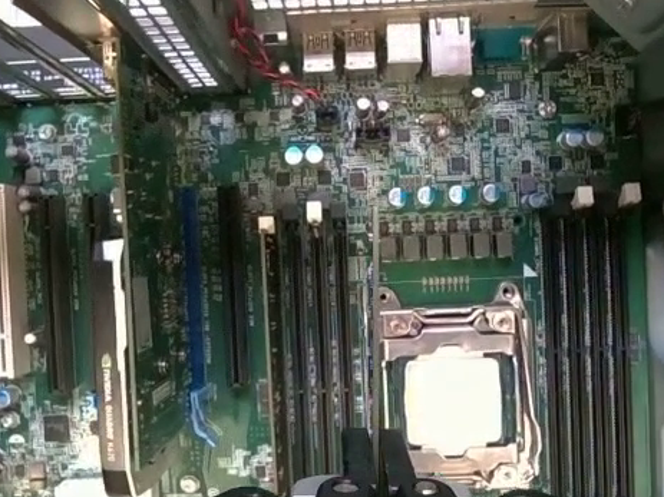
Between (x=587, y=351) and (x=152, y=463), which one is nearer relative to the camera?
(x=152, y=463)

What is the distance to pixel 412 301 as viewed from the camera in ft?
0.84

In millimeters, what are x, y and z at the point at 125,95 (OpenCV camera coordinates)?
(-70, -52, 194)

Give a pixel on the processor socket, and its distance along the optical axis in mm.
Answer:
(452, 396), 248 mm

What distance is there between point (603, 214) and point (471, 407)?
103 millimetres

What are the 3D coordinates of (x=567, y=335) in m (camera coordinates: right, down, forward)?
(0.107, 0.040, 0.254)

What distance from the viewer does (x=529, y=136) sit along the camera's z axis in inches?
10.16

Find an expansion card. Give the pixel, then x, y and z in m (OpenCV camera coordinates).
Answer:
(116, 338), at (-0.072, 0.030, 0.188)

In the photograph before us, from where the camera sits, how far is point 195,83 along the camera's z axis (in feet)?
0.80

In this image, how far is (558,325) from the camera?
0.25m

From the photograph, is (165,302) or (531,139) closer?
(165,302)

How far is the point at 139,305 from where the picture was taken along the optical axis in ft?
0.64

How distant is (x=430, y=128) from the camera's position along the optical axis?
257 millimetres

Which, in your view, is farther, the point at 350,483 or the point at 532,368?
the point at 532,368

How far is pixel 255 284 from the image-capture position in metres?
0.26

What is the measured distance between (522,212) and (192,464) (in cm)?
19.1

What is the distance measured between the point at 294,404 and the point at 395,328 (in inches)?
2.24

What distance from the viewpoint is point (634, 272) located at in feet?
0.83

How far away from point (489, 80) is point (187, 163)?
143 millimetres
